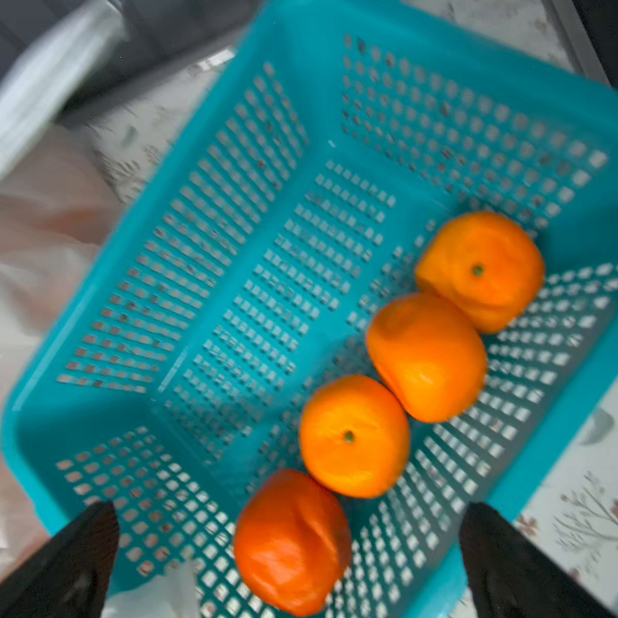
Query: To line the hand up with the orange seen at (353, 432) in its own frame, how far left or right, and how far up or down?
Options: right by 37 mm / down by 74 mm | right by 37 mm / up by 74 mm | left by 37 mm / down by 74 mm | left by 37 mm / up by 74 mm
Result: right by 37 mm / down by 74 mm
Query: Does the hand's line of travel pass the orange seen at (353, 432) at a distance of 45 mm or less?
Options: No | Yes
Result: No
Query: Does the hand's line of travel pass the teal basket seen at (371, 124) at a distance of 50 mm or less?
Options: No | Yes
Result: No
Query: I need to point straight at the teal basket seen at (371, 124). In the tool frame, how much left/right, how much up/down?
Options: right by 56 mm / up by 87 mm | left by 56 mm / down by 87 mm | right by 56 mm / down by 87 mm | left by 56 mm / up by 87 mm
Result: right by 56 mm / up by 87 mm
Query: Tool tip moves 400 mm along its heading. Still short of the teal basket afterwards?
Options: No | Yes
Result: No
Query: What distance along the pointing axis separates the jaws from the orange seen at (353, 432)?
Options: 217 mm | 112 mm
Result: 112 mm
